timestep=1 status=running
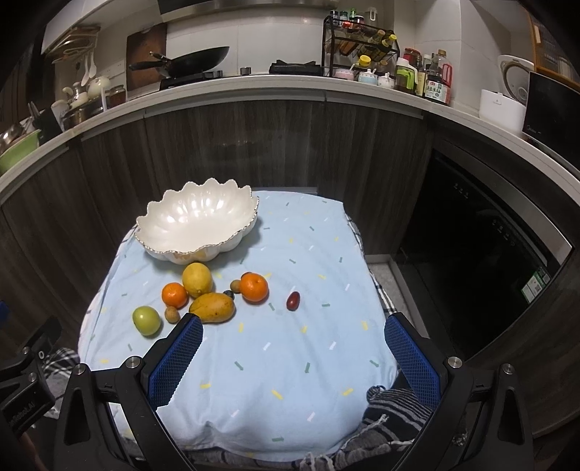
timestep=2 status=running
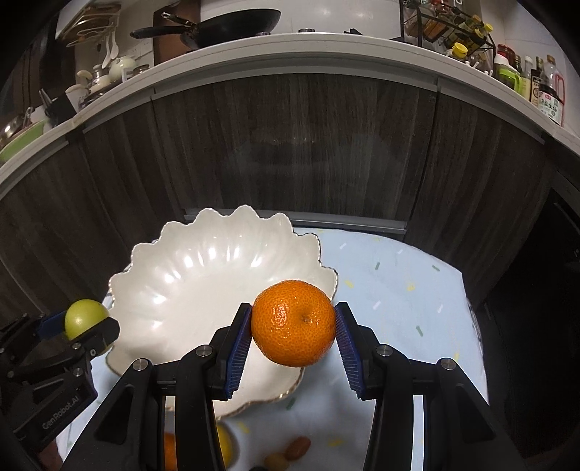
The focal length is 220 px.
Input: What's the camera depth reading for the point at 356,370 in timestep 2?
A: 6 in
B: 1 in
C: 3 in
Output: C
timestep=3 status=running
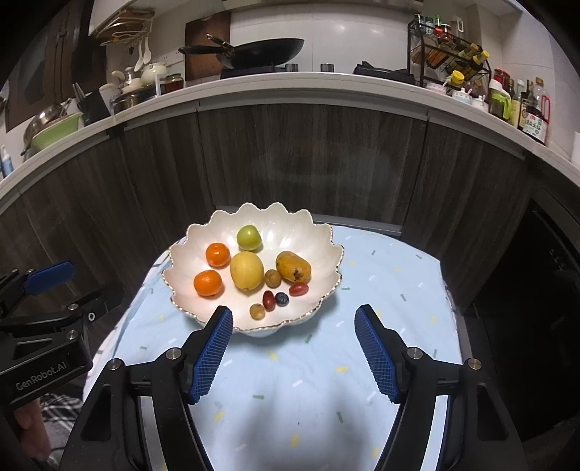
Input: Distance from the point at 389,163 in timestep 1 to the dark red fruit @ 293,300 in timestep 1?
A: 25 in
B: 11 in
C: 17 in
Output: A
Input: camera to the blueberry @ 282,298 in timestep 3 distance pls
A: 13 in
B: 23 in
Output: A
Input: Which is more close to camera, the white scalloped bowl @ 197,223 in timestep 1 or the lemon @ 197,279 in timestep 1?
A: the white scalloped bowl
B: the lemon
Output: B
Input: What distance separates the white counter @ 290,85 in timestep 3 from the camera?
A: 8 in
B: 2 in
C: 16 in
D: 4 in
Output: C
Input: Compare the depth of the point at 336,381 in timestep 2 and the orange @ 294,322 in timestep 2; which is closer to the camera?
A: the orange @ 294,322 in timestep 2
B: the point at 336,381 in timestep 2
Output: A
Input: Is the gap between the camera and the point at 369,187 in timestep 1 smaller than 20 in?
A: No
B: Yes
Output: A
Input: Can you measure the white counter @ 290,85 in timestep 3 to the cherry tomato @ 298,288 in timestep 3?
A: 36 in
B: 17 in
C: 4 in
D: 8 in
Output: B
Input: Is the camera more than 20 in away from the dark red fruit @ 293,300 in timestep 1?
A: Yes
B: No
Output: B
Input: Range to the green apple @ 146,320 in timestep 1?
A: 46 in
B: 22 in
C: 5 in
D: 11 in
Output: D
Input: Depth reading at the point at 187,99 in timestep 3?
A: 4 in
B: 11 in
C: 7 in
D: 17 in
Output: D
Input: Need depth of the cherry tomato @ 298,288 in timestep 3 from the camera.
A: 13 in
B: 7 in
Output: A
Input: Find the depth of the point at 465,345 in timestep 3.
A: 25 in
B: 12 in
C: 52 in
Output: A
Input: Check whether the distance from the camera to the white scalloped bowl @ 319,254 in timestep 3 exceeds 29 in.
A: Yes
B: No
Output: B
